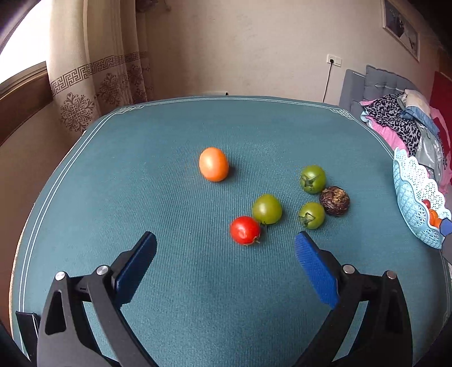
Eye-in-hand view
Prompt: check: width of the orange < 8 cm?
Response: yes

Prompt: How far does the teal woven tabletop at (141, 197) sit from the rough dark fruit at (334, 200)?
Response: 22.6 cm

